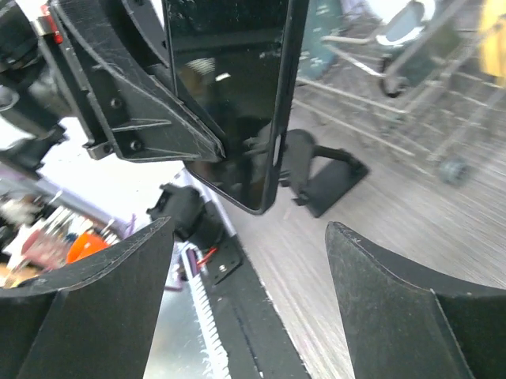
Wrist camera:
Prompt: Which direction and how far sideways to align the fingertips with the black phone stand at [317, 193]?
Response: Approximately 10.6 centimetres right.

Prompt: Still short of the black phone stand at [317, 193] after the jaws advance 55 centimetres straight ahead? True or false?
Response: False.

